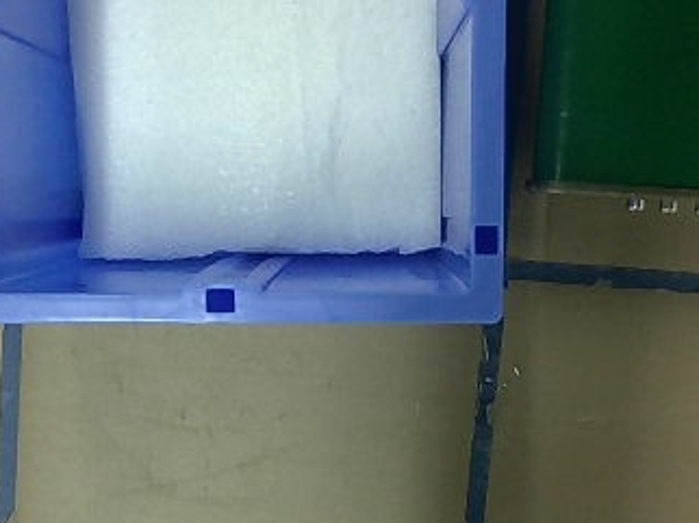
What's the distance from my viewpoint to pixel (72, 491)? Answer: 50.1 cm, roughly.
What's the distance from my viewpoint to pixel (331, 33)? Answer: Maybe 45.4 cm.
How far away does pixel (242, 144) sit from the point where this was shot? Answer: Roughly 45.6 cm.
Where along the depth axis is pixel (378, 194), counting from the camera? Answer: Somewhere near 45.9 cm.
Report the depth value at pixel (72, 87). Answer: The camera is 46.3 cm from pixel (72, 87).
